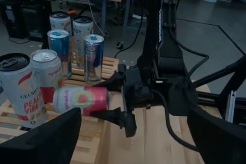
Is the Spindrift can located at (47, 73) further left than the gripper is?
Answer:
Yes
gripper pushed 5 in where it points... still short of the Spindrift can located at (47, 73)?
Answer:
Yes
